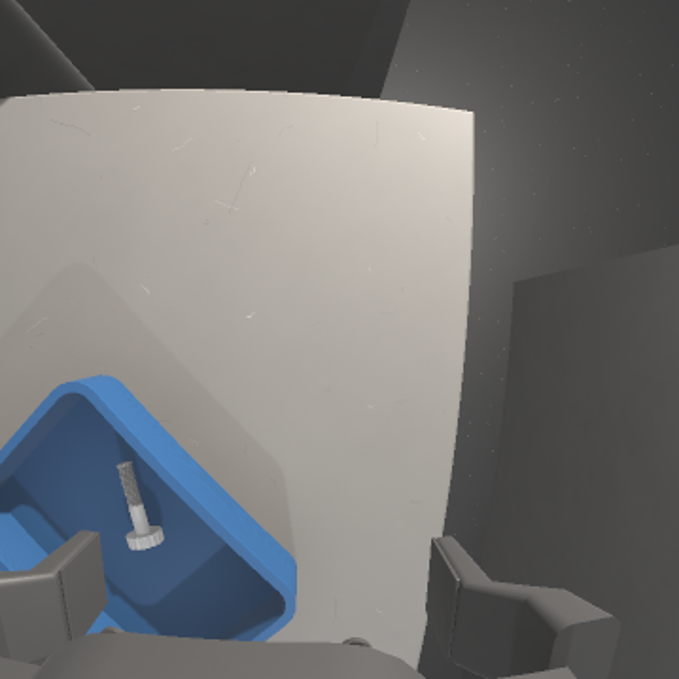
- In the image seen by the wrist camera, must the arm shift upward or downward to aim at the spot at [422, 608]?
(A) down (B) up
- A
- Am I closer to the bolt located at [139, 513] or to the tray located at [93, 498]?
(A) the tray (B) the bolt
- B
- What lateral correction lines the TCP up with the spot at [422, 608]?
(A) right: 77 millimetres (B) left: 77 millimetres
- A
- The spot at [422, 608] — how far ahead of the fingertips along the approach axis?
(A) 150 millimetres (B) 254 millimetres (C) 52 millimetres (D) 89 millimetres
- A
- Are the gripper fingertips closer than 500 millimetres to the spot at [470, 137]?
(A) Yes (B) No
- A
